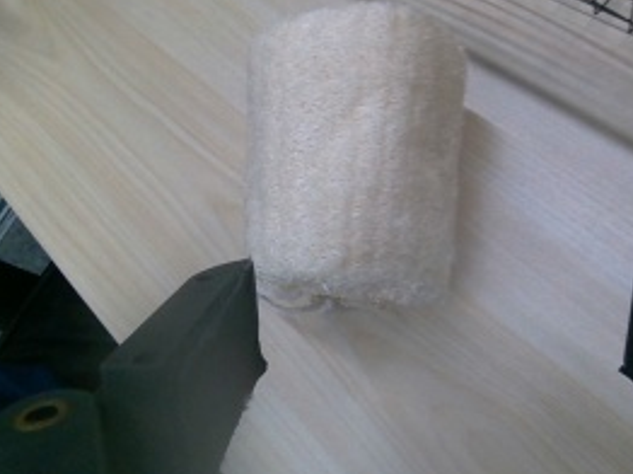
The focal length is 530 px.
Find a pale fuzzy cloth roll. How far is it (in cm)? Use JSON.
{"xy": [358, 68], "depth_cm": 13.5}
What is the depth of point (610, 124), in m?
0.172
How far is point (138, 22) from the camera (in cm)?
25.4
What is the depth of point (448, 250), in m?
0.150
